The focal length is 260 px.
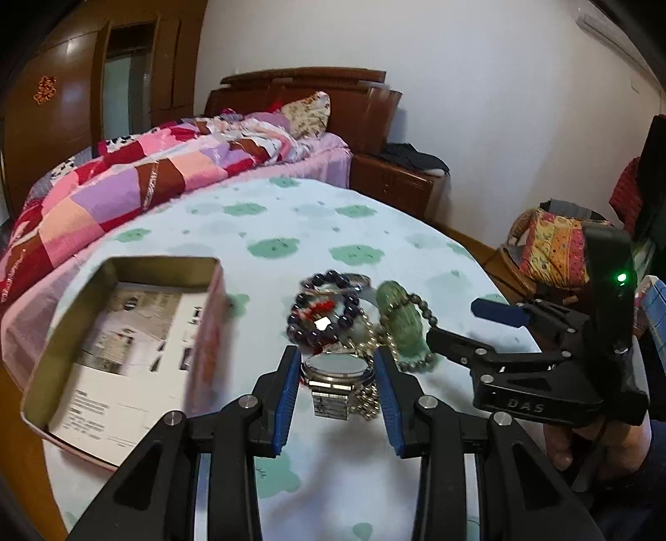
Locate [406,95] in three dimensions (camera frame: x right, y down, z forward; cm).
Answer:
(47.3, -128.4, 131.3)

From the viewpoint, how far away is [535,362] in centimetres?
11.3

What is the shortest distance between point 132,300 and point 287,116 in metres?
1.65

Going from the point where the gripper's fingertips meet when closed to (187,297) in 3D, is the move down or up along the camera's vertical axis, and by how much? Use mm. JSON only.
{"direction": "up", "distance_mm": 24}

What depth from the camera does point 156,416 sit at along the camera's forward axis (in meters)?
0.13

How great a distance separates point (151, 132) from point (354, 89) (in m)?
1.56

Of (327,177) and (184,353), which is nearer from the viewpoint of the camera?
(184,353)

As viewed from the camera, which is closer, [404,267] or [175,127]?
[404,267]

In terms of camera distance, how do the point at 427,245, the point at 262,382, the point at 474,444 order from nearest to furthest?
the point at 474,444 → the point at 262,382 → the point at 427,245

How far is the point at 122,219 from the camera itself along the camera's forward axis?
56.7cm

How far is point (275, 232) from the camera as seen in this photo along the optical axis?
34.4cm

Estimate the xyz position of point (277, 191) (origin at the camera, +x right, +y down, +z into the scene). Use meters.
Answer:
(-0.107, -0.175, 0.439)

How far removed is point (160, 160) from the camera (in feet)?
2.33

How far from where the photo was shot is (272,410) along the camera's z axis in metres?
0.07

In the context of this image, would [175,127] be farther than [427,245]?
Yes

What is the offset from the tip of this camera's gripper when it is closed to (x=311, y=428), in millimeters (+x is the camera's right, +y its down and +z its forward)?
(-16, 64, 29)

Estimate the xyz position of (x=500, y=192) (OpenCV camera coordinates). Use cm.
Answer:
(108.0, -61.5, 134.0)

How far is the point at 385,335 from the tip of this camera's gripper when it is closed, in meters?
0.09

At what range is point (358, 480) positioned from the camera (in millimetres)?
132

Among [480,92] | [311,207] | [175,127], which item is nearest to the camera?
[311,207]

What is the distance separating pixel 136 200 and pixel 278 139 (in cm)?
76.6

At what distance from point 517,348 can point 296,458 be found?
9.66 inches

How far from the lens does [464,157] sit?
1360 millimetres

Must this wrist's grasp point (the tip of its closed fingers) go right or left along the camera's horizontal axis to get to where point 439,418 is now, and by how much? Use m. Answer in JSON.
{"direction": "right", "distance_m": 0.032}

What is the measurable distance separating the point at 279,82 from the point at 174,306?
221.3 cm

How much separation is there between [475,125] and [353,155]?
32.78 inches

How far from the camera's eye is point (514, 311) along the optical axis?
0.18 meters
